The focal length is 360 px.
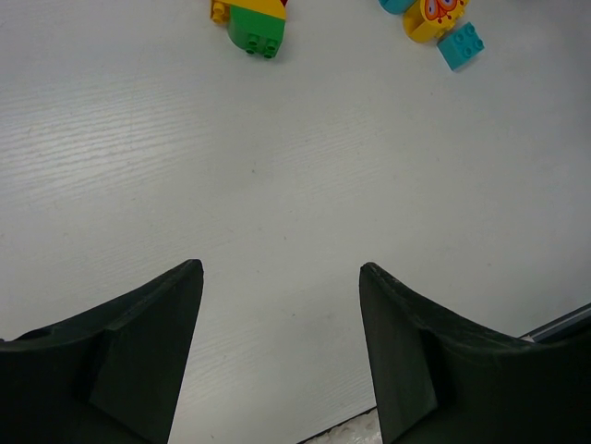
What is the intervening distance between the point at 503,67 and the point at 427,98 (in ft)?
0.347

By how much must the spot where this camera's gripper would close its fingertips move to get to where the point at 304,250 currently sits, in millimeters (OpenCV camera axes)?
(17, 4, 193)

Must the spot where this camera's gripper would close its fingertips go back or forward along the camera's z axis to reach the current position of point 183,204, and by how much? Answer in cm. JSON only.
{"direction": "forward", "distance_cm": 16.6}

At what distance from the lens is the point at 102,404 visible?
0.072m

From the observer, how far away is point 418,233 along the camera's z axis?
372mm

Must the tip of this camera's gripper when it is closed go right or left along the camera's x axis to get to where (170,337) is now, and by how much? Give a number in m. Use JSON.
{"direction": "left", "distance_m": 0.032}

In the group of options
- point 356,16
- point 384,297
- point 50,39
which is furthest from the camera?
point 356,16

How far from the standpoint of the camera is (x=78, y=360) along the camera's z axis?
64mm

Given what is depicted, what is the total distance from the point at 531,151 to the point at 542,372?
445 mm

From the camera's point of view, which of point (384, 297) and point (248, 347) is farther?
point (248, 347)

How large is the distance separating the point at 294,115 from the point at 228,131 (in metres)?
0.064

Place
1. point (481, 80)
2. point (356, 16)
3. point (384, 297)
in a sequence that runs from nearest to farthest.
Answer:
point (384, 297) → point (356, 16) → point (481, 80)

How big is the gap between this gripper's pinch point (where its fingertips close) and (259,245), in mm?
184

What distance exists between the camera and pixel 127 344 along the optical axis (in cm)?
8.3

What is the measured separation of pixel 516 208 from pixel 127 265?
40.6 cm

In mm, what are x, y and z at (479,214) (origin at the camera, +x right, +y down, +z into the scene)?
(204, -15, 389)

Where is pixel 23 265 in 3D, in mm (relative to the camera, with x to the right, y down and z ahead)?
(-215, 31, 286)

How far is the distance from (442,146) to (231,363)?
0.303m

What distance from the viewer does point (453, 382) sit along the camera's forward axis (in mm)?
62

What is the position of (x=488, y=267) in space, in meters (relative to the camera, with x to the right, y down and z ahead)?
(0.215, 0.044, 0.393)

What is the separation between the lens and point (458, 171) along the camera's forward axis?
38.2 cm

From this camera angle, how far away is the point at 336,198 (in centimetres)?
34.9

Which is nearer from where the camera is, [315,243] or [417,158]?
[315,243]

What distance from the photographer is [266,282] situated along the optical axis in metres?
0.334

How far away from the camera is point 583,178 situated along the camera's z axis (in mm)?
424

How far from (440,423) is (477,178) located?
1.223 feet

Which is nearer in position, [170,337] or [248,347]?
[170,337]
